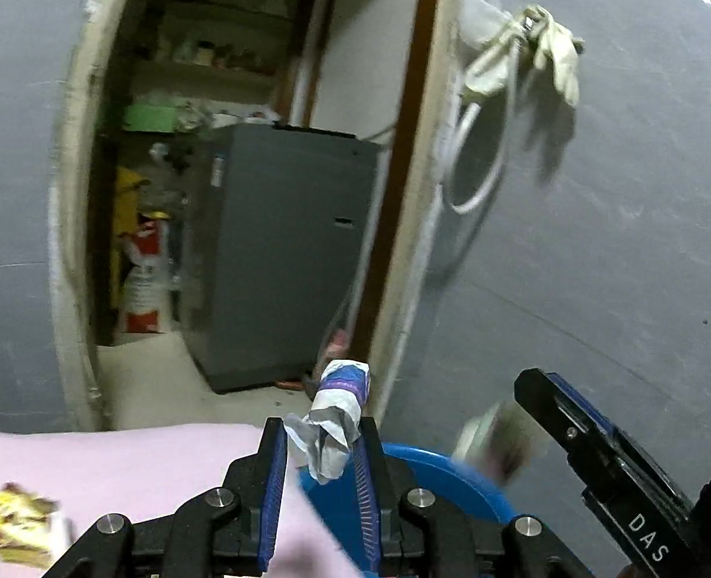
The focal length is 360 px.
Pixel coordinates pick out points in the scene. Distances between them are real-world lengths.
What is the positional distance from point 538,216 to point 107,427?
3.575 feet

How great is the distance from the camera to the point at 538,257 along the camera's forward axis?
2.263 ft

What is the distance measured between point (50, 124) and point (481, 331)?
3.102 ft

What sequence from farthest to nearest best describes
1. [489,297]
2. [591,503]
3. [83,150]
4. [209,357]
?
[209,357] > [489,297] > [83,150] > [591,503]

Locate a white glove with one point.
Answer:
[549, 46]

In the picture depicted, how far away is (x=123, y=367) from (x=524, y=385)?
1.344 metres

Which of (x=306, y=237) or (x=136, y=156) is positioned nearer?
(x=306, y=237)

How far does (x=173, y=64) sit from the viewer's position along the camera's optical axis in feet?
4.490

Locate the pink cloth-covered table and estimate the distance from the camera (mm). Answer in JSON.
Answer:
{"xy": [90, 469], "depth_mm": 193}

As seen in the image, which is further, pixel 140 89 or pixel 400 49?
pixel 140 89

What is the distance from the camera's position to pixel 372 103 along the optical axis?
1.230 m

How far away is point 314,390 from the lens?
1202mm

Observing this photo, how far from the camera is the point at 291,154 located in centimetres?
97.7

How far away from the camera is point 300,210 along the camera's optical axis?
1051 mm

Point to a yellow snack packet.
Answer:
(20, 522)

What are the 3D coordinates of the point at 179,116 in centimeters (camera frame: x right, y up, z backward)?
(-79.6, 85.3, -142.8)

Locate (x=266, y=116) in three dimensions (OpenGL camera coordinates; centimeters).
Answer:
(-44.1, 92.2, -171.0)

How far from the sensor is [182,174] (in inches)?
53.05

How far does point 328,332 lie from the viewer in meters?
1.232

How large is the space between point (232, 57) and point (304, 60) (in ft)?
1.234

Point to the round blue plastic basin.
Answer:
(437, 484)

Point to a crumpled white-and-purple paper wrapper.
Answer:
(334,422)
